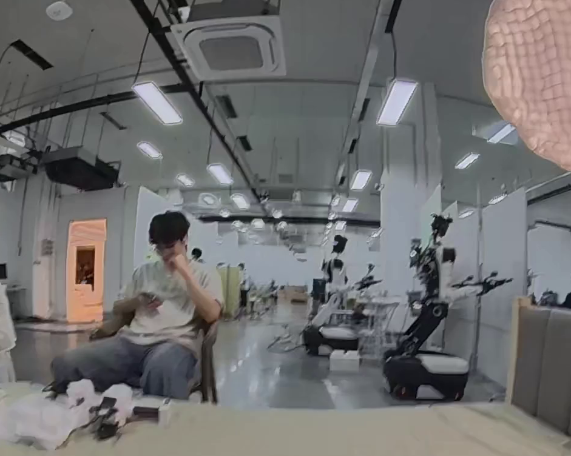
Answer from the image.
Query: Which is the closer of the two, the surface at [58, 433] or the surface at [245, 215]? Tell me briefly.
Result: That would be the surface at [58, 433].
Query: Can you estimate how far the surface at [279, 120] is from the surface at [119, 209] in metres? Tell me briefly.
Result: Somewhere around 3.94 metres.
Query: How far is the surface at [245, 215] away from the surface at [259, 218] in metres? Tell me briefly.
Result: My estimate is 0.35 metres.
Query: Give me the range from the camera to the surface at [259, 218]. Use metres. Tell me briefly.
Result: 7.91 metres.
